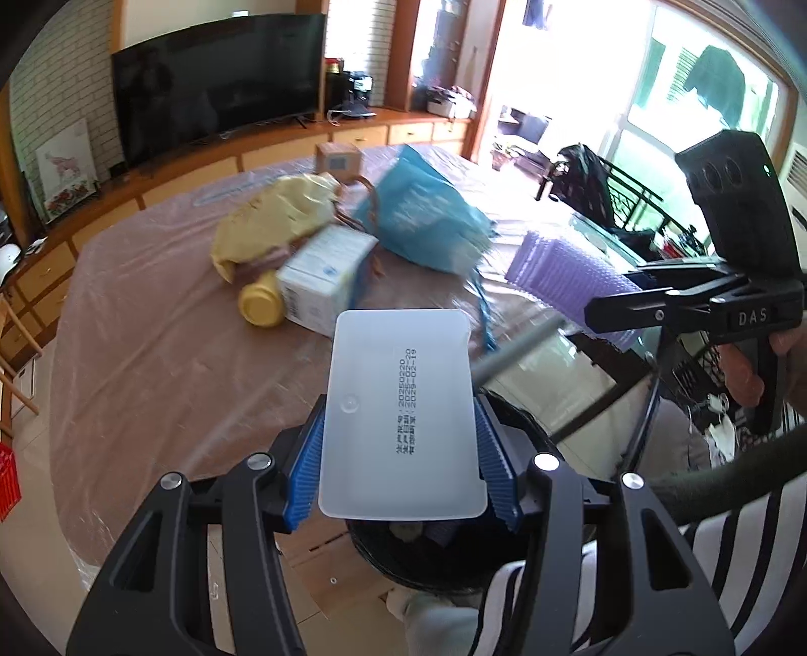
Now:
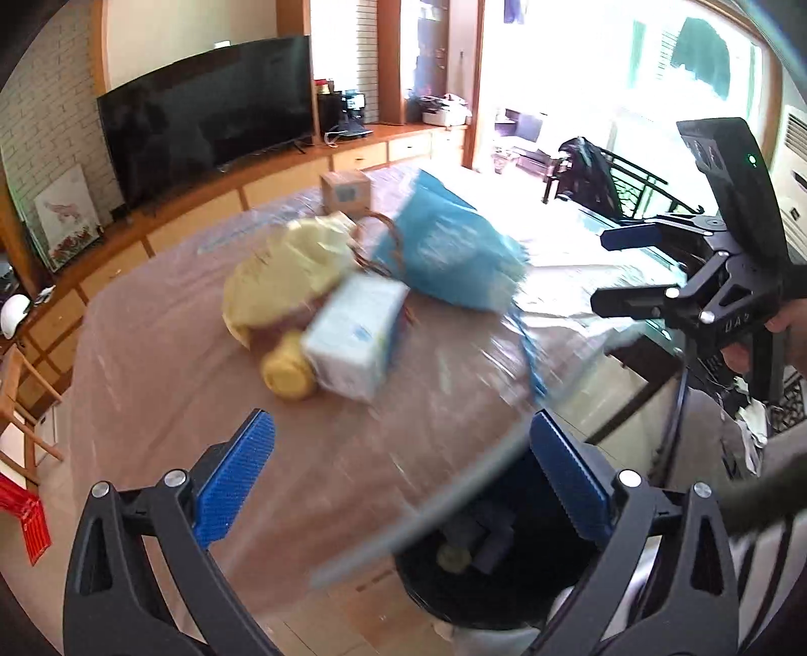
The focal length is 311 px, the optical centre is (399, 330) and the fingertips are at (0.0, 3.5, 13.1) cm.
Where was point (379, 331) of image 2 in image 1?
[346, 271]
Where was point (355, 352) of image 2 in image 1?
[322, 285]
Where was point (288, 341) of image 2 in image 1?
[265, 276]
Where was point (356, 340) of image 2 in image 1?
[325, 276]
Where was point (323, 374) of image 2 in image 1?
[292, 305]
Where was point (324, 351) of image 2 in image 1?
[295, 282]
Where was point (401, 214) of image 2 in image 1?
[382, 181]
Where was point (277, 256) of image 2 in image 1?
[266, 202]
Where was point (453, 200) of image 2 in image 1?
[429, 172]
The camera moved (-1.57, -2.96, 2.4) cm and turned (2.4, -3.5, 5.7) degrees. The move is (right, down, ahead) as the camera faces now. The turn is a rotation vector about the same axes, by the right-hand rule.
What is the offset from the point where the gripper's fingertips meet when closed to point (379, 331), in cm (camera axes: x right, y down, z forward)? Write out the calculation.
In image 1: (346, 271)
Lens distortion: small
Corrected for the turn = (346, 271) rotated by (-2.4, 3.5, -5.7) degrees = (361, 289)
Parallax in y = 289 - 331 = -42 px
Pixels from centre = 289 - 330 = -41 px
Depth = (focal length * move down - pixels from centre * move ahead) / parallax = (311 * (-2.96) - (-41) * 2.4) / (-42) = (-920.56 - (-98.4)) / (-42) = -822.16 / (-42) = 19.6 cm
Right of the camera = (x - centre x) * depth / focal length = (379 - 399) * 19.6 / 311 = -1.3 cm
Down from the camera = (y - centre y) * depth / focal length = (331 - 330) * 19.6 / 311 = 0.1 cm
From the fingertips = (right, down, depth) - fingertips = (-1.3, 0.1, 19.6) - (0.0, 3.5, 13.1) = (-1.3, -3.4, 6.5) cm
Between the fingers? no
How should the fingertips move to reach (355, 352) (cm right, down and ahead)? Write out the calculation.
In image 1: (322, 285)
Lens distortion: small
Corrected for the turn = (322, 285) rotated by (-2.4, 3.5, -5.7) degrees = (339, 305)
Parallax in y = 305 - 352 = -47 px
Pixels from centre = 305 - 330 = -25 px
Depth = (focal length * move down - pixels from centre * move ahead) / parallax = (311 * (-2.96) - (-25) * 2.4) / (-47) = (-920.56 - (-60)) / (-47) = -860.56 / (-47) = 18.3 cm
Right of the camera = (x - centre x) * depth / focal length = (355 - 399) * 18.3 / 311 = -2.6 cm
Down from the camera = (y - centre y) * depth / focal length = (352 - 330) * 18.3 / 311 = 1.3 cm
From the fingertips = (right, down, depth) - fingertips = (-2.6, 1.3, 18.3) - (0.0, 3.5, 13.1) = (-2.6, -2.2, 5.2) cm
Between the fingers? no
